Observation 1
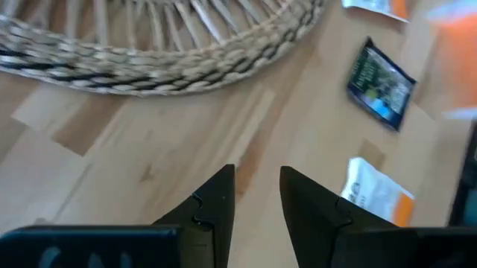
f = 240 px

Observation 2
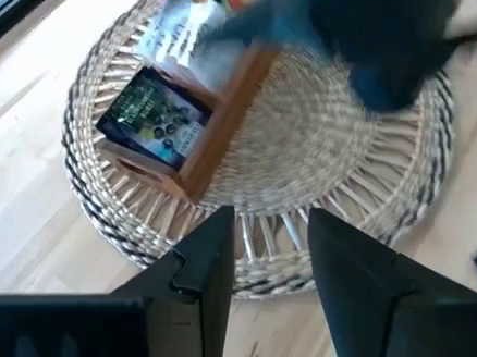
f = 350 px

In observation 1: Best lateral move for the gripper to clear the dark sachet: left.
